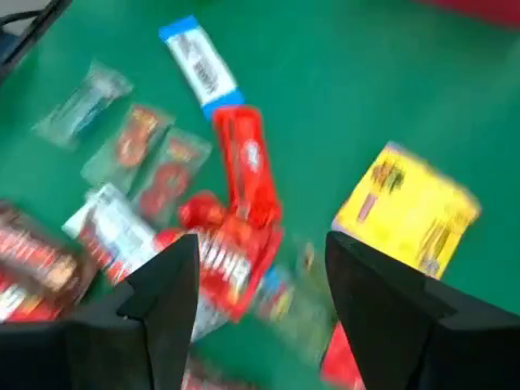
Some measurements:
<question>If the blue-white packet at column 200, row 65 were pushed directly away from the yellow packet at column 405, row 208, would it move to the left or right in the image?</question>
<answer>left</answer>
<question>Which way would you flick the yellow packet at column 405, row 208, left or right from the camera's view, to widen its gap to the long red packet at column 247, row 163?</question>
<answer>right</answer>
